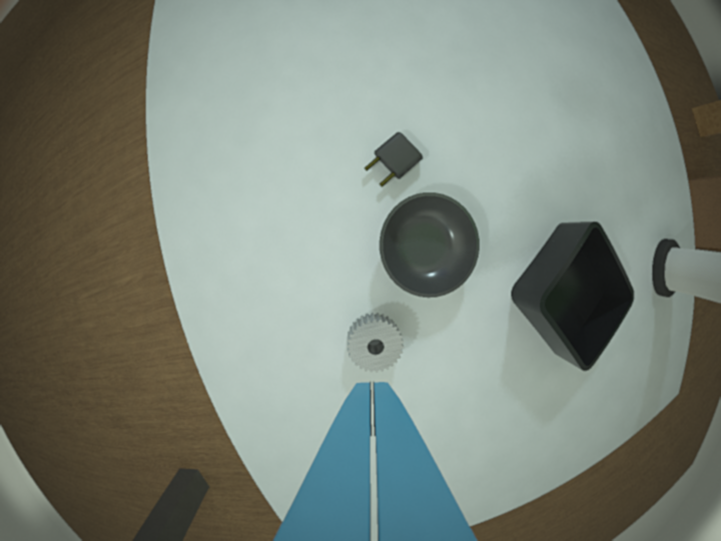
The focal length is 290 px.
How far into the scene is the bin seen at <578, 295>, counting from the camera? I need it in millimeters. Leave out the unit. 265
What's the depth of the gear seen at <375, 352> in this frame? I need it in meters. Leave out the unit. 0.245
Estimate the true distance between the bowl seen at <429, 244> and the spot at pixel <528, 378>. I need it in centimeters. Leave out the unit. 19.6
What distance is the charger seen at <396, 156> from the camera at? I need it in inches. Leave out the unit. 9.1
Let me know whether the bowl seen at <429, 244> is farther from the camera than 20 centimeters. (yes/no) yes
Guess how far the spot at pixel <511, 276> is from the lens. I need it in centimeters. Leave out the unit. 26.1
